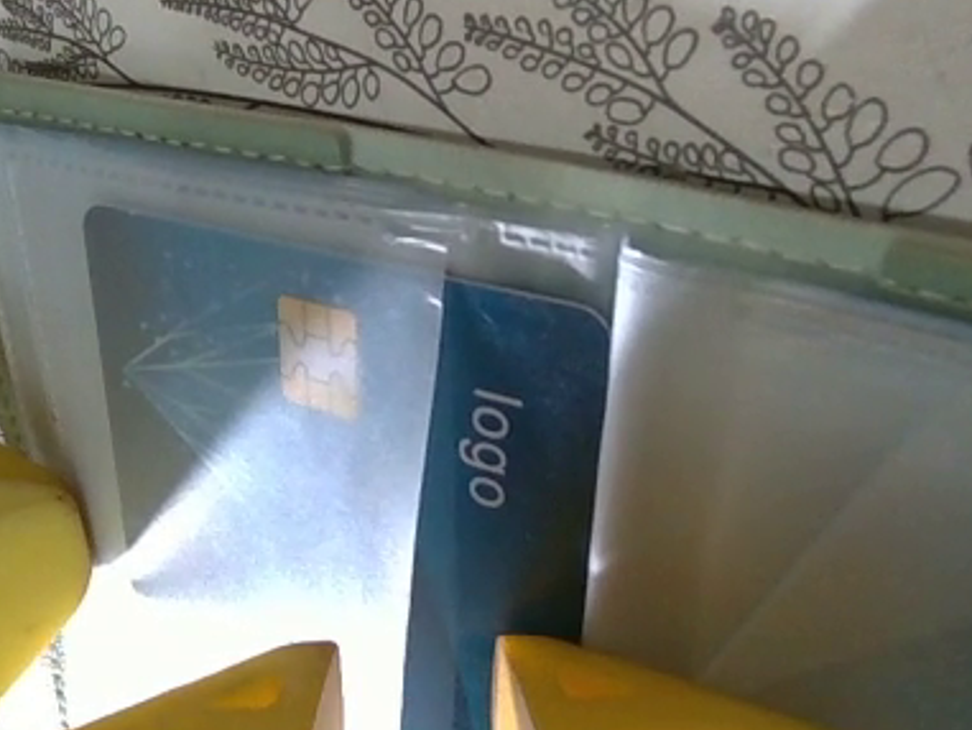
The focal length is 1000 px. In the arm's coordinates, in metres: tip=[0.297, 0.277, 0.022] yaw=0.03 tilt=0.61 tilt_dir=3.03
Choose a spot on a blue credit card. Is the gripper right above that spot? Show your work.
Blue credit card: at (511, 447)
Going straight down, the gripper lands at: (446, 663)
Offset right in the picture ≈ 0.006 m
Offset up in the picture ≈ 0.025 m
Picture right, in the arm's axes = (cos(yaw), sin(yaw)) = (cos(0.03), sin(0.03)) = (1.000, 0.030)
Picture up, in the arm's axes = (-sin(yaw), cos(yaw)) = (-0.030, 1.000)
Move = offset right × picture right + offset up × picture up = 0.006 × (1.000, 0.030) + 0.025 × (-0.030, 1.000) = (0.005, 0.025) m
Goal = tip + move = (0.297, 0.277) + (0.005, 0.025) = (0.302, 0.302) m
Length of the move = √(0.005² + 0.025²) = 0.025 m
Lined up (within 0.02 m)? 0.025 ≥ 0.02, so no
